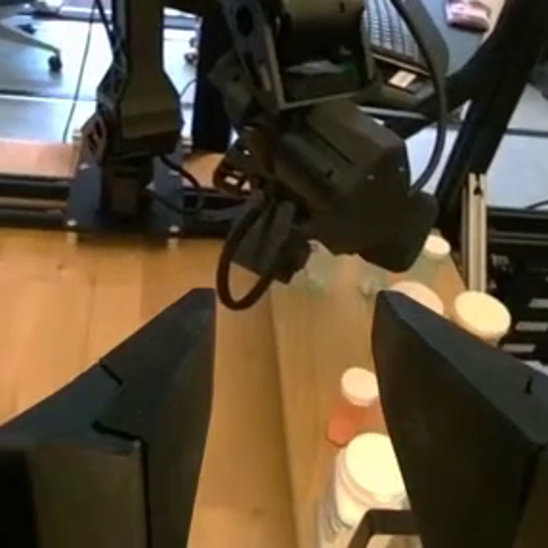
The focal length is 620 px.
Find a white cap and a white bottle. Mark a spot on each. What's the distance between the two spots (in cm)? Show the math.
White cap: pixel (480, 312), depth: about 49.3 cm
White bottle: pixel (365, 487), depth: about 34.0 cm
Difference in the image plane: about 14.2 cm
Depth difference = 49.3 - 34.0 = 15.3 cm
Distance = sqrt(difference in the image plane^2 + depth difference^2) = sqrt(14.2^2 + 15.3^2) = 20.9 cm
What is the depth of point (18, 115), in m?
2.402
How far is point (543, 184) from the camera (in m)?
2.364
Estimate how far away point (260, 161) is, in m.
0.402
